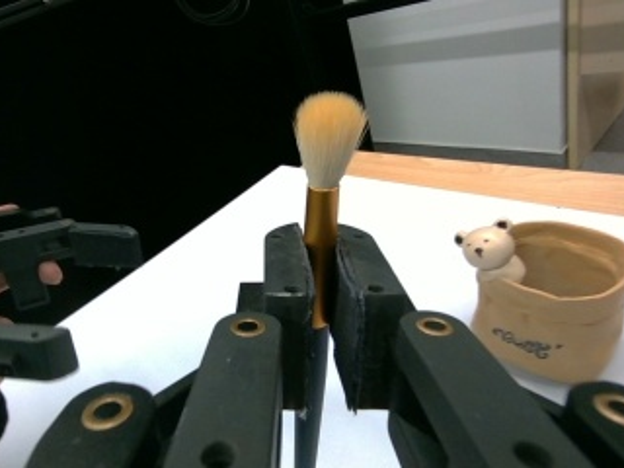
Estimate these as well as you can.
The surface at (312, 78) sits 1.54 metres from the camera.
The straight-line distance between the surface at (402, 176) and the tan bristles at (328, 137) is 0.51 metres.
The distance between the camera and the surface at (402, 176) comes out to 0.58 metres.
